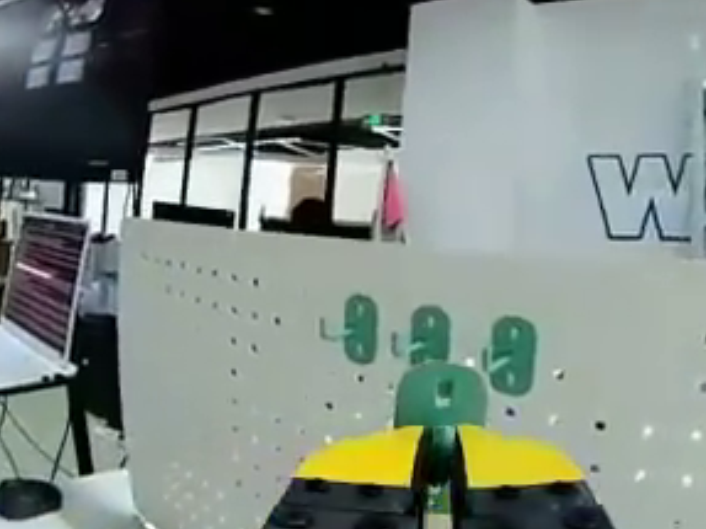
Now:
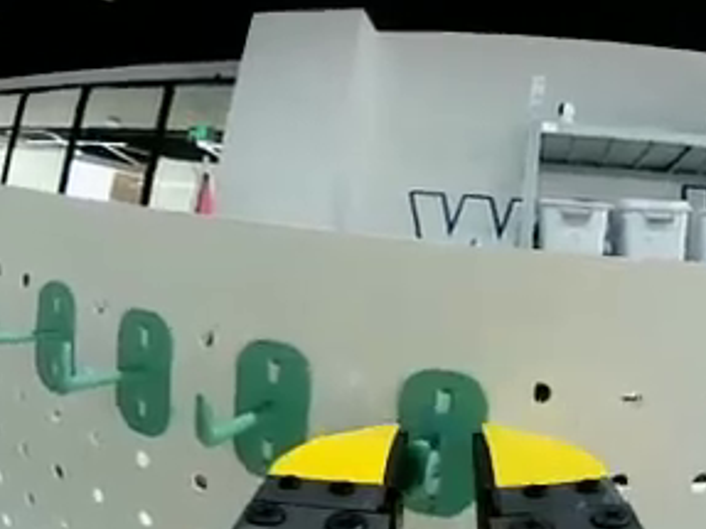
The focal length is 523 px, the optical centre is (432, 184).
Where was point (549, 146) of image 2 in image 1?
out of view
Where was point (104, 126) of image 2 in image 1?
[279, 125]
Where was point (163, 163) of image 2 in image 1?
[343, 151]
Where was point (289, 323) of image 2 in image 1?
[519, 305]
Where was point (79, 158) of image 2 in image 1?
[258, 157]
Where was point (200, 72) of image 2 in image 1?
[368, 64]
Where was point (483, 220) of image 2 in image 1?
[658, 178]
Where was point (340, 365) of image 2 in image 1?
[549, 325]
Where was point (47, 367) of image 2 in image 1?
[354, 349]
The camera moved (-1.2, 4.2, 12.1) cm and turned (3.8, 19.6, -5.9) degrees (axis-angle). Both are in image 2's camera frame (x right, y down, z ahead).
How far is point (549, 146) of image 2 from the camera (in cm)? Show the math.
Match in image 1: out of view, so can't triangulate
Depth by eye: about 231.3 cm
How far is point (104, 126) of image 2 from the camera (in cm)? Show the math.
Match in image 1: (279, 125)
Lens distortion: too large to triangulate
Depth by eye: about 383.1 cm
